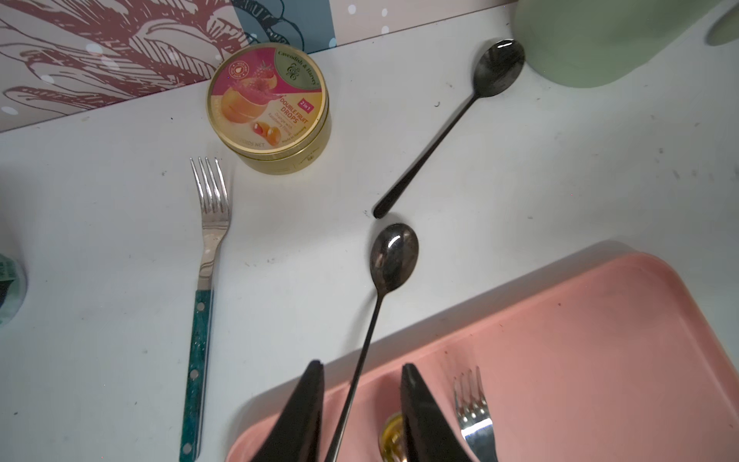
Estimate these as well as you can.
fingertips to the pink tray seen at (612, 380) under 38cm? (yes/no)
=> Yes
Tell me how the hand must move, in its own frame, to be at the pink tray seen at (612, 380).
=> Right 19.4cm, down 10.6cm, forward 6.7cm
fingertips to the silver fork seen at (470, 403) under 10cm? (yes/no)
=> No
